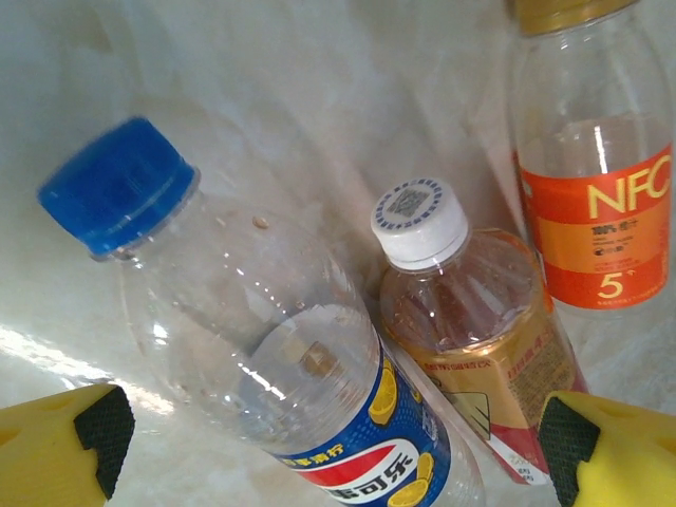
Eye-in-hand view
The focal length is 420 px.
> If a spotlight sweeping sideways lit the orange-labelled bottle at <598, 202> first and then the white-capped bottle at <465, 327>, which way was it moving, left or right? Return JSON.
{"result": "left"}
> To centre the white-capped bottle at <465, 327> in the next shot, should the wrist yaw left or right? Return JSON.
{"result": "right"}
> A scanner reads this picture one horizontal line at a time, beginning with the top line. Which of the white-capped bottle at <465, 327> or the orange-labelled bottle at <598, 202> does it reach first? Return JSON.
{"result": "the orange-labelled bottle"}
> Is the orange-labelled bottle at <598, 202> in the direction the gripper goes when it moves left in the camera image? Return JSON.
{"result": "no"}
